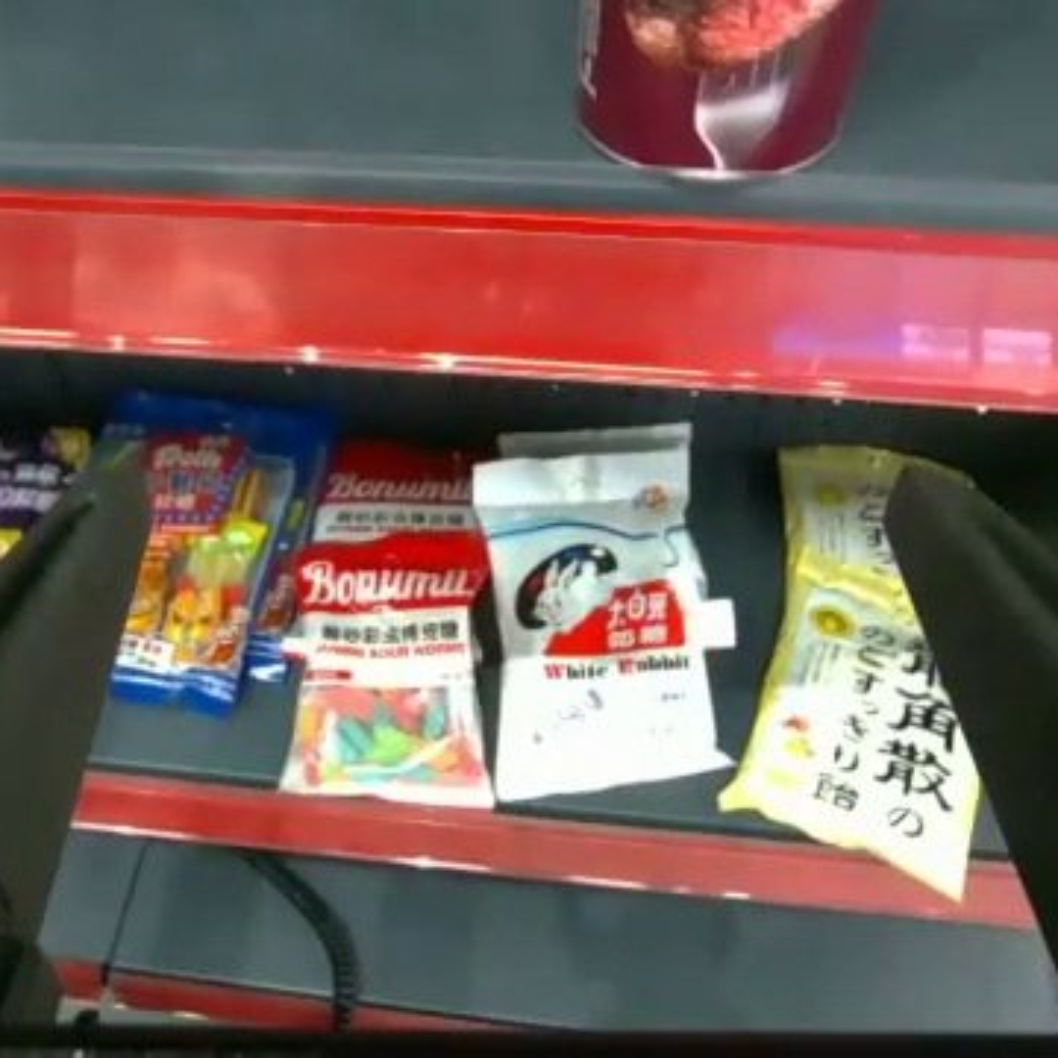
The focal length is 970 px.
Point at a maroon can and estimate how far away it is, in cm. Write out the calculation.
Location: (724, 72)
Edges: (580, 88), (847, 88)
Apparent size = 847 − 580 = 267 px
Physical size ≈ 5.9 cm
Depth = focal length × physical size ÷ apparent size = 970 × 5.9 ÷ 267 = 21.4 cm
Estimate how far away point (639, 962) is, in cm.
87.1
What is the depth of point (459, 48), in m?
0.28
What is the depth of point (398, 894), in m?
0.91
